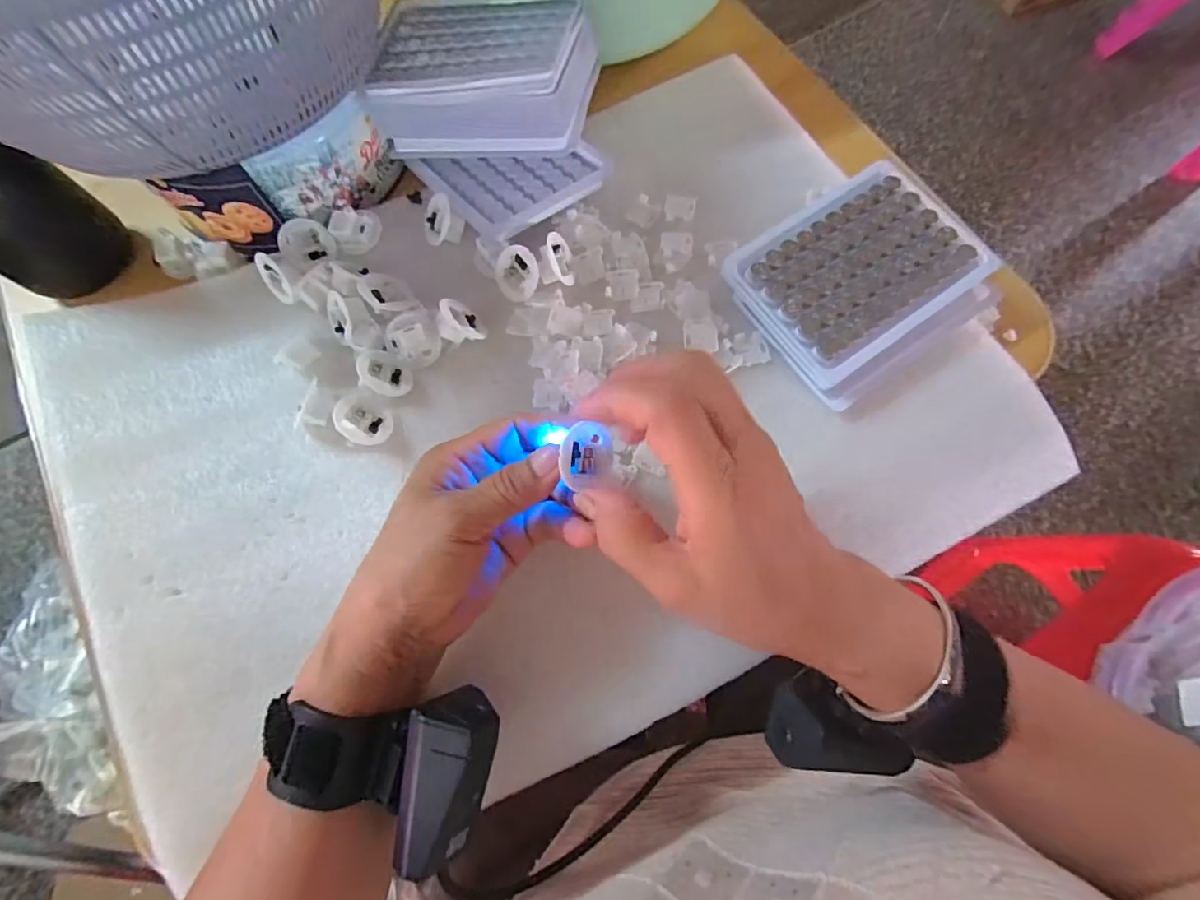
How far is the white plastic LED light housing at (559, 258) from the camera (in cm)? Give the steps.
Endpoints: (555, 231), (562, 284)
True span ≈ 3.4 cm
Span in the image = sqrt((562 - 555)^2 + (284 - 231)^2) = 53 px
Focal length ≈ 530 px
Distance from the camera = focal length * true span / span in the image = 530 * 3.4 / 53 = 34.0 cm
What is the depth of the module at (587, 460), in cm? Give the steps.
Endpoints: (583, 420), (582, 490)
True span ≈ 3.3 cm
Span in the image = sqrt((583 - 582)^2 + (490 - 420)^2) = 70 px
Distance from the camera = focal length * true span / span in the image = 530 * 3.3 / 70 = 25.0 cm
